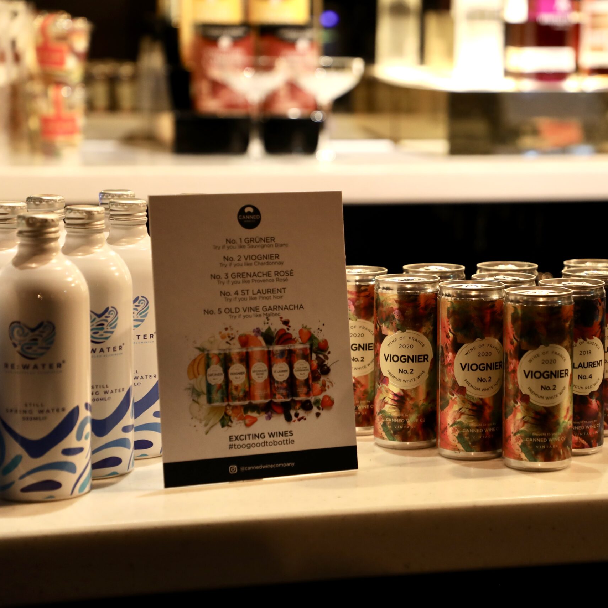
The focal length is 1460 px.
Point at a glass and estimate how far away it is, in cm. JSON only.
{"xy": [327, 89], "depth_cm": 219.9}
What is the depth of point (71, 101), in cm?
217.1
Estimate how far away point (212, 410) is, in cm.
105.5
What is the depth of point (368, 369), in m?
1.17
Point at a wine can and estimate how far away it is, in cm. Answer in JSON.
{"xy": [538, 377], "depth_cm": 106.9}
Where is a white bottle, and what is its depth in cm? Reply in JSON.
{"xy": [107, 339], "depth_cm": 104.2}
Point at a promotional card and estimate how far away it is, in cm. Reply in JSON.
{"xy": [253, 334], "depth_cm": 106.6}
